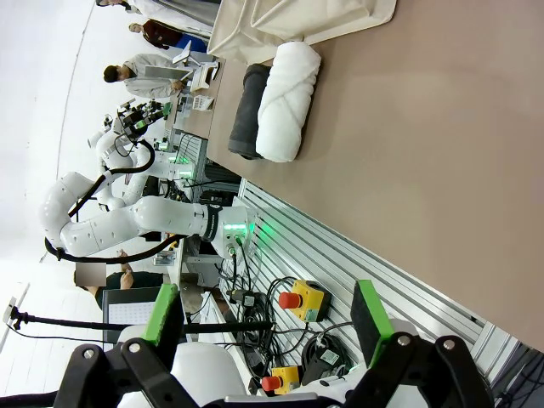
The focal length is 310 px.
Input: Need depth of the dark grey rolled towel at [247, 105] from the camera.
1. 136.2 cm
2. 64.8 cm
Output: 2. 64.8 cm
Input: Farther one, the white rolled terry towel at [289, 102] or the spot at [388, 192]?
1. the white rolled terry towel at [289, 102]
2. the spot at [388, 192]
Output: 1. the white rolled terry towel at [289, 102]
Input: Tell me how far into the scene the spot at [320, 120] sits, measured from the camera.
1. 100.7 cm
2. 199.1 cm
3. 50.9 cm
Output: 3. 50.9 cm
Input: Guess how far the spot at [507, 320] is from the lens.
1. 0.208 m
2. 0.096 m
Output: 1. 0.208 m
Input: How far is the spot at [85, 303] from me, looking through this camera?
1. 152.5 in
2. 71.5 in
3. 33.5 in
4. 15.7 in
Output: 1. 152.5 in
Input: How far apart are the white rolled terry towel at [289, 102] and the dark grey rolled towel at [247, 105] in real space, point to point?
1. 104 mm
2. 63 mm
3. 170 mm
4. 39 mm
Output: 3. 170 mm
